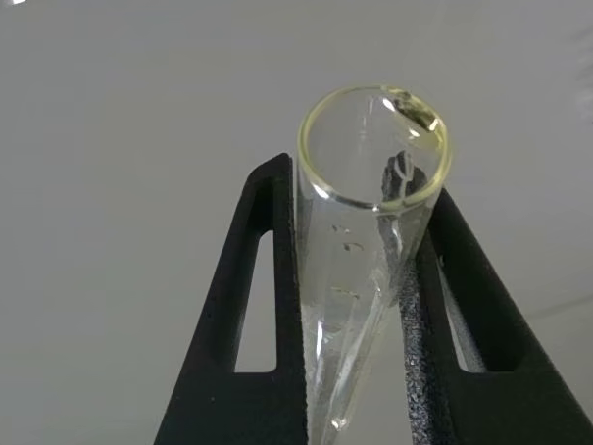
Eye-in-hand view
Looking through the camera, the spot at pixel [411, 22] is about 0.407 metres away.
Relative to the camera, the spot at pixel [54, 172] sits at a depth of 0.434 metres.
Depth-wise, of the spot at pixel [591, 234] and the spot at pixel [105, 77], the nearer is the spot at pixel [105, 77].
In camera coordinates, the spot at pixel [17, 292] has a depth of 0.491 metres.
